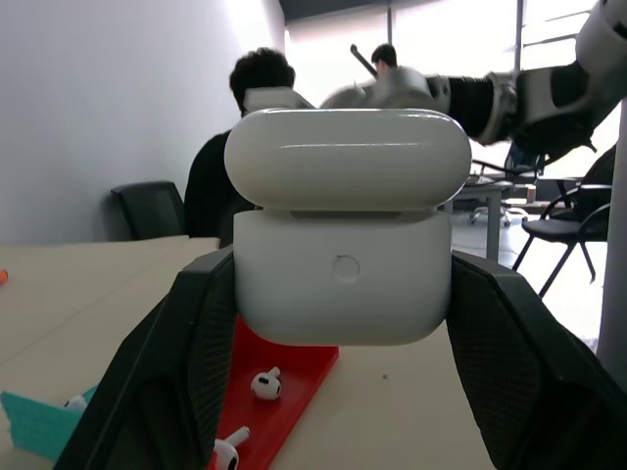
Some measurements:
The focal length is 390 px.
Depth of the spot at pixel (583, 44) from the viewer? About 31.7 cm from the camera.
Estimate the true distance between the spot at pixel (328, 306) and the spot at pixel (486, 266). I get 3.5 cm.
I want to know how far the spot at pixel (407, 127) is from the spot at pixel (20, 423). It comes to 30.4 cm.
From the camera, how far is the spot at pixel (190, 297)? I'd estimate 7.2 cm.
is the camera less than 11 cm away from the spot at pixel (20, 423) no
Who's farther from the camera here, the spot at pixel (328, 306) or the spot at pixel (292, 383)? The spot at pixel (292, 383) is the farther one.
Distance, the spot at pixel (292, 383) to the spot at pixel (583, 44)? Approximately 36.2 cm.
